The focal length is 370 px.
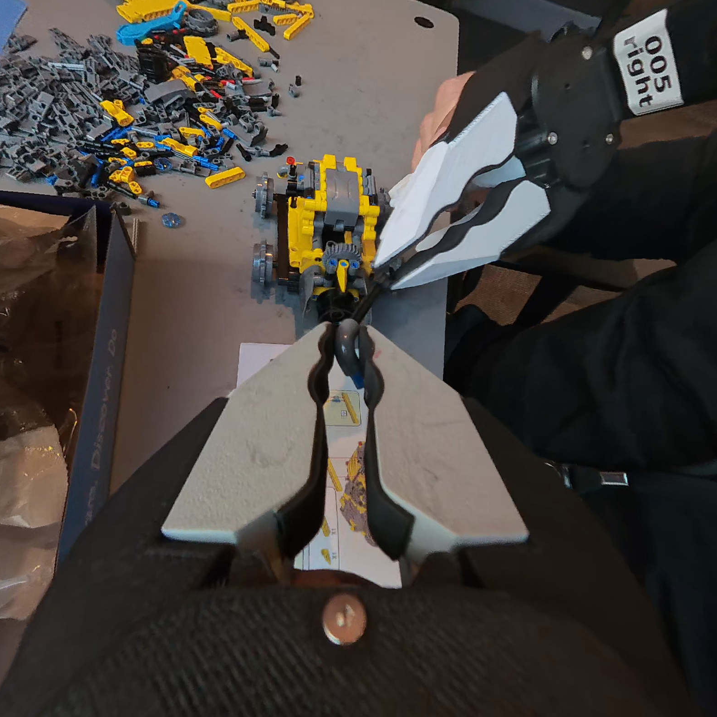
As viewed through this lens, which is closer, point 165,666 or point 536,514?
point 165,666

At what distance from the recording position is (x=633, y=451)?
26.0 centimetres

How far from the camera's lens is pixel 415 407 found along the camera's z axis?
9.3 centimetres

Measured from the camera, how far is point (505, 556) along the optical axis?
0.202 feet

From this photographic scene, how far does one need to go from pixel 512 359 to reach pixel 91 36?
1.889ft

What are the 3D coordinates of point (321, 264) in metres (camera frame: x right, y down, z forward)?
(-0.029, -0.072, 0.281)

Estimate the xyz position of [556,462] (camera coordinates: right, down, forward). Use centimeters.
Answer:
(15.6, 8.2, 29.4)

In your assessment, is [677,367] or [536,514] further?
[677,367]

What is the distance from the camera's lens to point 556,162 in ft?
0.635

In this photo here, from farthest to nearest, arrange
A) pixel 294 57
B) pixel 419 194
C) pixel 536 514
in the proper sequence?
pixel 294 57
pixel 419 194
pixel 536 514

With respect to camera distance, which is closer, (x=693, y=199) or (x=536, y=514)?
(x=536, y=514)

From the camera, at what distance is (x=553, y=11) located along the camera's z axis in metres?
1.036

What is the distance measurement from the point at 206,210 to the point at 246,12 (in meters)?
0.384

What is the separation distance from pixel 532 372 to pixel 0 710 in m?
0.366

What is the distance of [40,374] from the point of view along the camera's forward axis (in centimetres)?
21.7

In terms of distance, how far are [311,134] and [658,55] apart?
1.115 ft

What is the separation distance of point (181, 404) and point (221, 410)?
18.8 centimetres

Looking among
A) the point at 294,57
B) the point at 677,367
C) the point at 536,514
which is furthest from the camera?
the point at 294,57

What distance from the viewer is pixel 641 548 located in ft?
0.783

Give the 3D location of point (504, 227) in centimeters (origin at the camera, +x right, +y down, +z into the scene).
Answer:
(7.5, -6.8, 19.3)

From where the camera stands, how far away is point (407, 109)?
0.497m

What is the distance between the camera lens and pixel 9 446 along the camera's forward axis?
0.528ft

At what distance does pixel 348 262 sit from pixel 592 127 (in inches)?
6.13
